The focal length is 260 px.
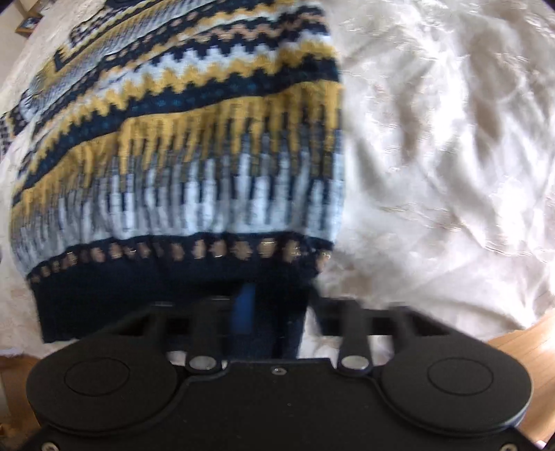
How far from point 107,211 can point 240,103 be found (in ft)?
0.386

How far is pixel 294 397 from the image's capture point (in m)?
0.047

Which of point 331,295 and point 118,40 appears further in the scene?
point 118,40

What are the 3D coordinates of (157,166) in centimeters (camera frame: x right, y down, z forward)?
(-7.9, -3.9, 14.9)

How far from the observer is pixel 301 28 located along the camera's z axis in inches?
5.19

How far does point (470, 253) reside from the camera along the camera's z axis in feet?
0.418

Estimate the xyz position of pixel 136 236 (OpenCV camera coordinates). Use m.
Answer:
(-0.097, 0.006, 0.153)

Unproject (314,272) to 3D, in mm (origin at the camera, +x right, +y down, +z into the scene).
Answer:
(18, 25, 140)

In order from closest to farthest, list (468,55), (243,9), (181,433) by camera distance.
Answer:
1. (181,433)
2. (468,55)
3. (243,9)

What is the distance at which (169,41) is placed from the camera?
6.32 inches

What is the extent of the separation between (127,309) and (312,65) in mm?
209

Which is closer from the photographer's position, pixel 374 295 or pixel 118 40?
pixel 374 295

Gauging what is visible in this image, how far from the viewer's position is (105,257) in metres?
0.159

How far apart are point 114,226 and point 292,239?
12.4 centimetres

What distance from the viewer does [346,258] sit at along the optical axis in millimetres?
138

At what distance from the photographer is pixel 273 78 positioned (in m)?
0.136

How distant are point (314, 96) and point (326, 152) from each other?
3.2 centimetres

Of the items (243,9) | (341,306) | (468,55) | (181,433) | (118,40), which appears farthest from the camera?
(118,40)

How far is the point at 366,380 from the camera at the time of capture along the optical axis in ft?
0.166

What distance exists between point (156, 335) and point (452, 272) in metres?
0.155

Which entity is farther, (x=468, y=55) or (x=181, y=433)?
(x=468, y=55)

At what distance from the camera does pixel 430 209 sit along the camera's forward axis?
13.0 cm
